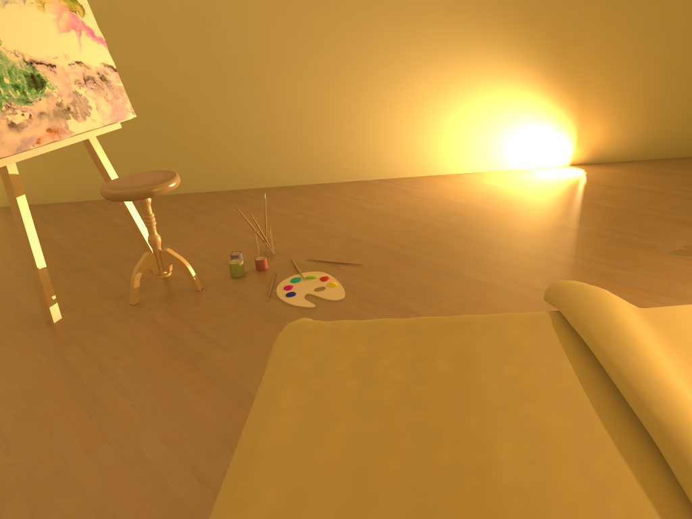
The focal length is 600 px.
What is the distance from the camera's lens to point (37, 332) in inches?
104

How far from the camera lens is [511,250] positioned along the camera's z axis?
293cm

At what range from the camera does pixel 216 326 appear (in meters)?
2.52

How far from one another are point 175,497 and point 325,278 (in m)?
1.35

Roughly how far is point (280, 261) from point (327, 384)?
1.83 meters

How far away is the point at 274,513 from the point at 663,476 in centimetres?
65

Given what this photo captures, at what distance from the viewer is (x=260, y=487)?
105 cm

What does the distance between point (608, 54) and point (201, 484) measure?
3.59 metres

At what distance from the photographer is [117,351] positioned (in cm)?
241

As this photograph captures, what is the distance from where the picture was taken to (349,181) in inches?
171

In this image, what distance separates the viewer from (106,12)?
4.02 meters

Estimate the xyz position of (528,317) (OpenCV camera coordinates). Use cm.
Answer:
(45, 14, 150)

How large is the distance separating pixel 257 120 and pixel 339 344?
3.07 metres

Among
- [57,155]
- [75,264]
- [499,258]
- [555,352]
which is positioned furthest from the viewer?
[57,155]

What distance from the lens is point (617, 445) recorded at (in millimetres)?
1061

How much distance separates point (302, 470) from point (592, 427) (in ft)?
1.77

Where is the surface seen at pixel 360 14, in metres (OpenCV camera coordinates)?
(0.09, -1.59, 3.89)

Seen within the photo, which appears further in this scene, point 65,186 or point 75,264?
point 65,186

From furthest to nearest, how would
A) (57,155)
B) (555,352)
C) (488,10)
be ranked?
(57,155)
(488,10)
(555,352)

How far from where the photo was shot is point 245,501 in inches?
40.5

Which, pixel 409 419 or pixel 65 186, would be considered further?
pixel 65 186

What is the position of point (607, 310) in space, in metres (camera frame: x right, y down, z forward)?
(0.60, 0.12, 1.37)

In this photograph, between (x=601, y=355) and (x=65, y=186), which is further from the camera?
(x=65, y=186)
